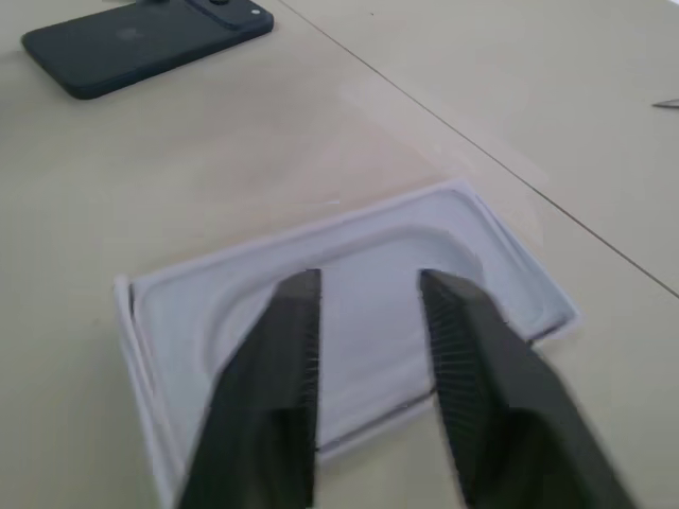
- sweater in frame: no
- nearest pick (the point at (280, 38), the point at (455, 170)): the point at (455, 170)
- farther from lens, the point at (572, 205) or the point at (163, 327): the point at (572, 205)
